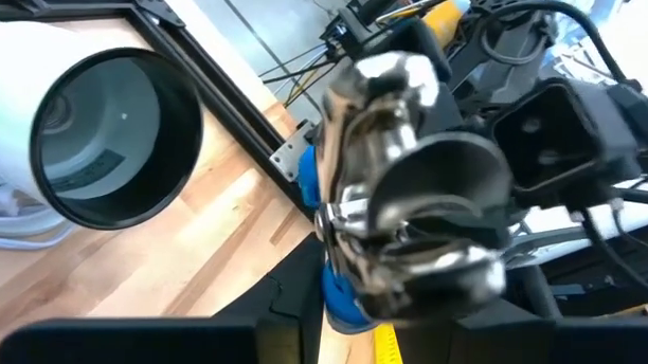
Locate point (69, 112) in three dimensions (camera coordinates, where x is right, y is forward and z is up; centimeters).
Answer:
(-18.7, 24.9, 5.1)

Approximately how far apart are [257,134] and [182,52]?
165mm

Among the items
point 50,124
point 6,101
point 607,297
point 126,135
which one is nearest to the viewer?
point 6,101

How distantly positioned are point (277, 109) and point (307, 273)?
0.592 metres

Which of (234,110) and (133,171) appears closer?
(133,171)

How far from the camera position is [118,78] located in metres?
0.243

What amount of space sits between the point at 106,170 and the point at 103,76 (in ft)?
0.229

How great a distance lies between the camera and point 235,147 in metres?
0.511

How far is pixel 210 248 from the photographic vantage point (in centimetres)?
38.8

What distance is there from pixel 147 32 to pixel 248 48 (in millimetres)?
2301

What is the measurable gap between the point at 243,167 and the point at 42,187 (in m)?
0.337

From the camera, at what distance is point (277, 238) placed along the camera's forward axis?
475 millimetres

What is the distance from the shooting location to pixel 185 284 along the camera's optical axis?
345mm

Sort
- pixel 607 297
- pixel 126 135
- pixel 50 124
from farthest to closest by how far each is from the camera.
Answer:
pixel 607 297 → pixel 126 135 → pixel 50 124

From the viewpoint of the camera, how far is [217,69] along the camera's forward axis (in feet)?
1.800

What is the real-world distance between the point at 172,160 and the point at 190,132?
25mm

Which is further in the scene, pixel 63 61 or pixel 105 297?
pixel 105 297

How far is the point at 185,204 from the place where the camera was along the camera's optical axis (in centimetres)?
39.4

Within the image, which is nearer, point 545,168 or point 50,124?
point 545,168

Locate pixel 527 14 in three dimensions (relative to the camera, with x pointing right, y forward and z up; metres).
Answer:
(0.224, 0.378, 0.185)

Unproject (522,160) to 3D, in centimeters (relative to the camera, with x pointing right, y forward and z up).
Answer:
(10.6, 18.3, 1.2)

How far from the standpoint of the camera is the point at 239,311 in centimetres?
6.0

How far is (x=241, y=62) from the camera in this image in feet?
2.077
